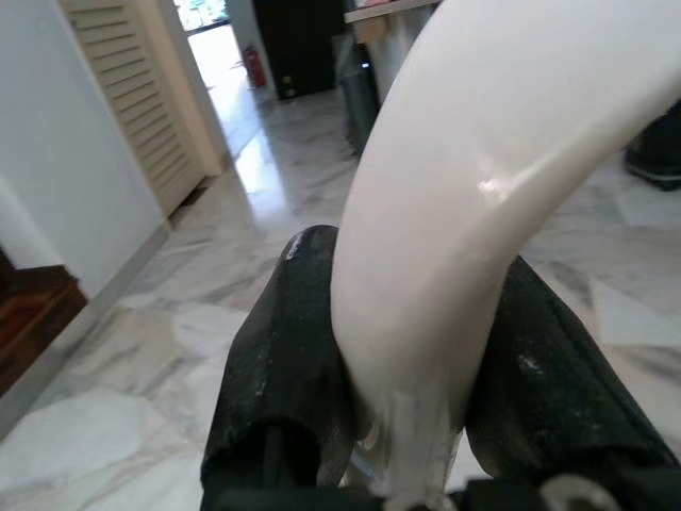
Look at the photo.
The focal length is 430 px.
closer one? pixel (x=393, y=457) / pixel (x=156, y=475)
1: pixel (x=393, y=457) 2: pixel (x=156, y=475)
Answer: 1
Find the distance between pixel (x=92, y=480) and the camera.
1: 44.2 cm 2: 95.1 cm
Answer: 2
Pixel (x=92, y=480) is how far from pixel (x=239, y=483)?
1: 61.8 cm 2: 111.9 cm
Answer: 2
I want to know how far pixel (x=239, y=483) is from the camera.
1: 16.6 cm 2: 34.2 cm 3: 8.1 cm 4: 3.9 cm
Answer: 3
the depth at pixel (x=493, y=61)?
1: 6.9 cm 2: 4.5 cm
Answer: 1
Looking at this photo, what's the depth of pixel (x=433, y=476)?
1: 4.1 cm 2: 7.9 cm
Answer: 2
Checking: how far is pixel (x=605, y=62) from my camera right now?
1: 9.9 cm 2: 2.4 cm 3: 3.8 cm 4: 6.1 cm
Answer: 4
